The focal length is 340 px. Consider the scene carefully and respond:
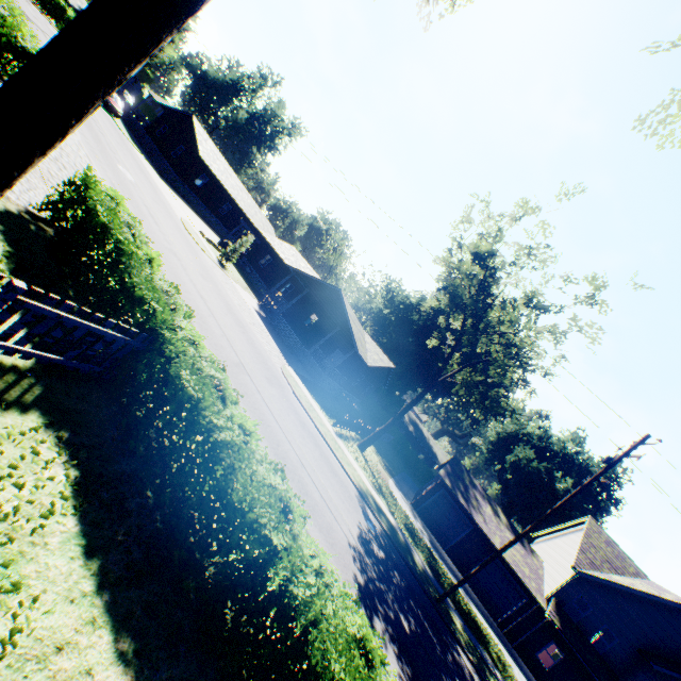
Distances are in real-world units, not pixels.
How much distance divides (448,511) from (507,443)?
40964 mm

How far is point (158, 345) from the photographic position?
20.6 ft

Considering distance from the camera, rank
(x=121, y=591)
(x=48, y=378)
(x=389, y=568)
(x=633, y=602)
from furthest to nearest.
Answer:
(x=633, y=602), (x=389, y=568), (x=48, y=378), (x=121, y=591)

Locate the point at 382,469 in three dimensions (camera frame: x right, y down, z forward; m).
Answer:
(3.48, 10.70, 28.19)

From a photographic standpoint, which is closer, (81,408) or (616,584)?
(81,408)

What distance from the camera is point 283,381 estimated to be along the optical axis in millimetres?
19266

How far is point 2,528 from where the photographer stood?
3.64 m

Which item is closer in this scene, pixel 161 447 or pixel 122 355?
pixel 161 447

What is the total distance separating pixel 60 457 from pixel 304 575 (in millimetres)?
3722

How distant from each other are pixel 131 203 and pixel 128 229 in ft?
36.6

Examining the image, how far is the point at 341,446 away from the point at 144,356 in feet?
51.5

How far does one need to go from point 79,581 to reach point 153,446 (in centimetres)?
209

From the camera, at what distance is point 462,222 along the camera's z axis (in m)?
25.1

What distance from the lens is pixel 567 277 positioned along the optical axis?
19.0 meters

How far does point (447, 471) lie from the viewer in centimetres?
2873

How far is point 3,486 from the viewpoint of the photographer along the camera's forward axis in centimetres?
389

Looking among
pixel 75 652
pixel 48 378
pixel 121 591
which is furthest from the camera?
pixel 48 378

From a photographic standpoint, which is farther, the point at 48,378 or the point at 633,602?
the point at 633,602

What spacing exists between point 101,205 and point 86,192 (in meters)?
0.56

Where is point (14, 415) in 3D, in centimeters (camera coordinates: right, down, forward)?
(-439, 101, 459)

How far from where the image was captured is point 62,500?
4.36 m

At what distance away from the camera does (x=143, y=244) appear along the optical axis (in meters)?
8.50

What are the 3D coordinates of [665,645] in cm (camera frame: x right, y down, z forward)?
(2109, 1978, 2209)
